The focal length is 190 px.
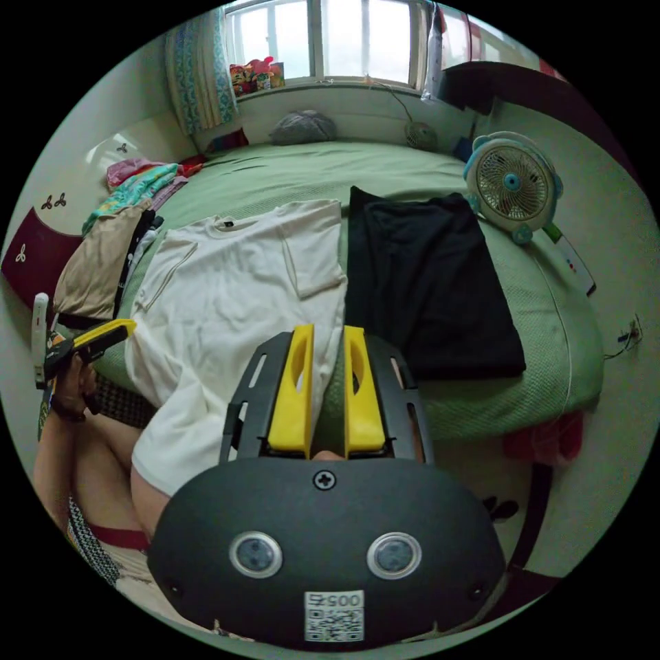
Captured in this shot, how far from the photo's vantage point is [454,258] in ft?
0.931

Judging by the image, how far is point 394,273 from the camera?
27.3 centimetres

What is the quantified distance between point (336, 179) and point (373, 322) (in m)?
0.519

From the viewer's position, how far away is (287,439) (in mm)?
60

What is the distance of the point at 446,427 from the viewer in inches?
8.78

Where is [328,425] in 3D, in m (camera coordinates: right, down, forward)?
(-0.001, 0.121, 0.234)

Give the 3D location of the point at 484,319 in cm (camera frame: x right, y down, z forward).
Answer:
(23.7, -2.0, 23.9)

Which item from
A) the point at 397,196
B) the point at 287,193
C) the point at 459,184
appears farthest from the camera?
the point at 459,184

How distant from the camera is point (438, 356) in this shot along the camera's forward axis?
0.709 feet

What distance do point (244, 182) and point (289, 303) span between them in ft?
2.044

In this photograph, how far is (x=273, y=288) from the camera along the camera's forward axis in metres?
0.299

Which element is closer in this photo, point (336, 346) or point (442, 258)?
point (336, 346)

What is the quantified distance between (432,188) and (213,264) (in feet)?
1.961

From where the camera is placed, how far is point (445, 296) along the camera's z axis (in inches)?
9.97

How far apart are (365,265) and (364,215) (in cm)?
13.2

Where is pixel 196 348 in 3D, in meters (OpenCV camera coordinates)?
(-0.204, 0.024, 0.252)

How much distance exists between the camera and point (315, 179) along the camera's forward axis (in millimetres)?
495

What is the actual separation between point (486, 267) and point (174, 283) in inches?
24.84

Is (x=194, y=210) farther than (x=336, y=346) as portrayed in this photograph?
Yes

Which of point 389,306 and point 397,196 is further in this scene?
point 397,196

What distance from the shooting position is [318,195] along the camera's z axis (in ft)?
1.451

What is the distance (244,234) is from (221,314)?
0.625ft

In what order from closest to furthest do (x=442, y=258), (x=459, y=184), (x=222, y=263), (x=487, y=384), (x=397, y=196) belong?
(x=487, y=384)
(x=442, y=258)
(x=222, y=263)
(x=397, y=196)
(x=459, y=184)
